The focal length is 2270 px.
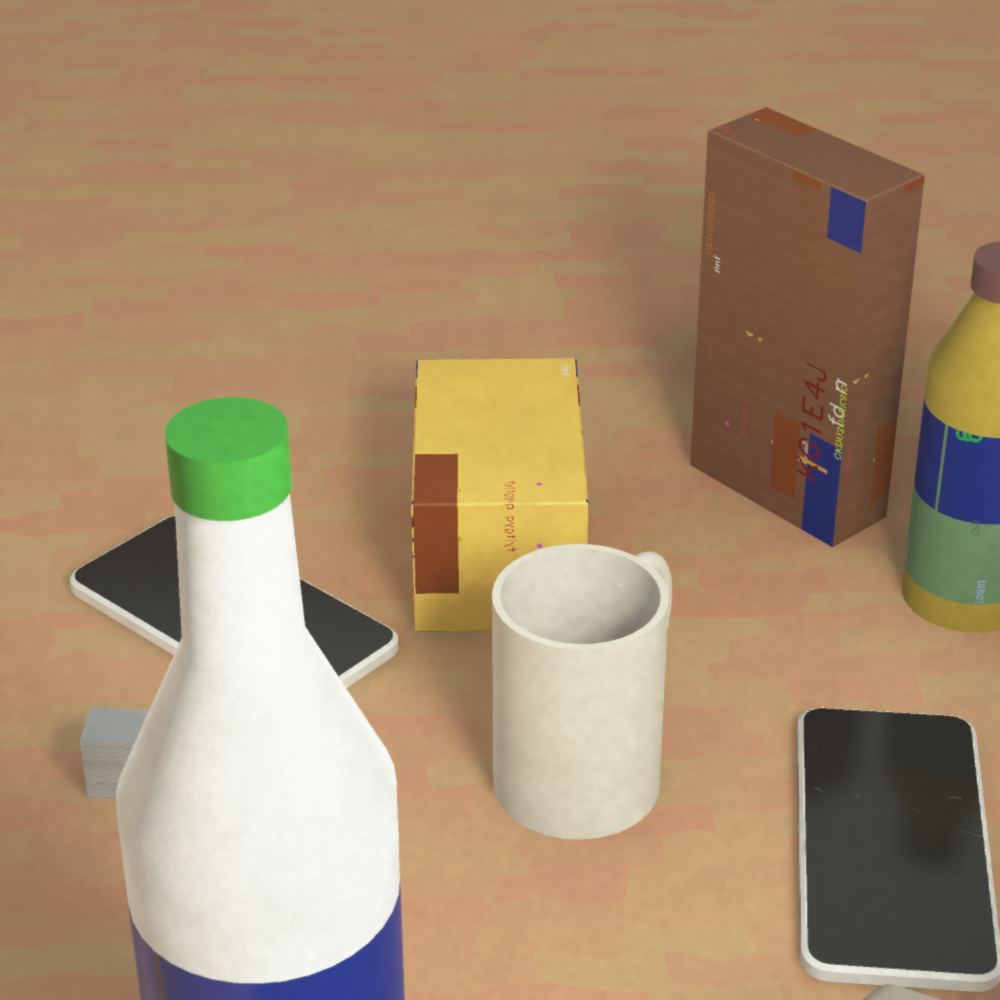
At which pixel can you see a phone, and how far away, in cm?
(894, 852), 85.3 cm

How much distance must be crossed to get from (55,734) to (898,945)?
0.348 metres

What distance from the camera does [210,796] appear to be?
1.912ft

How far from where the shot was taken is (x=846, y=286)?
959mm

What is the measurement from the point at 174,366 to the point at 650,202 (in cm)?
31.4

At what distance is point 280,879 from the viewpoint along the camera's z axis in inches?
23.11

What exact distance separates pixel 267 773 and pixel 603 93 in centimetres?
93.1

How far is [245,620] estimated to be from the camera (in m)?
0.567

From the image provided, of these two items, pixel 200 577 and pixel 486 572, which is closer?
pixel 200 577

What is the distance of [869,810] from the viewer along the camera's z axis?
0.872 meters

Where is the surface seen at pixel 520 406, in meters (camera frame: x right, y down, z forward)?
(0.009, -0.041, 1.005)

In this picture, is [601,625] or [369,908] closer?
[369,908]

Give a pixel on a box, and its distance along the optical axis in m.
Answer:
(491, 478), 0.957 m

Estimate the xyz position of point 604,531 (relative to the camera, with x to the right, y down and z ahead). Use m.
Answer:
(0.048, 0.014, 1.042)

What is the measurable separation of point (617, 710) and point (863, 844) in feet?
0.356

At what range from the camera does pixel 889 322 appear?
3.220ft

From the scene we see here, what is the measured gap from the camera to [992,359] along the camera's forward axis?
2.989 feet

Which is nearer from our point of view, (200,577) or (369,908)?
(200,577)

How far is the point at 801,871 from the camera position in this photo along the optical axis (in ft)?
2.777
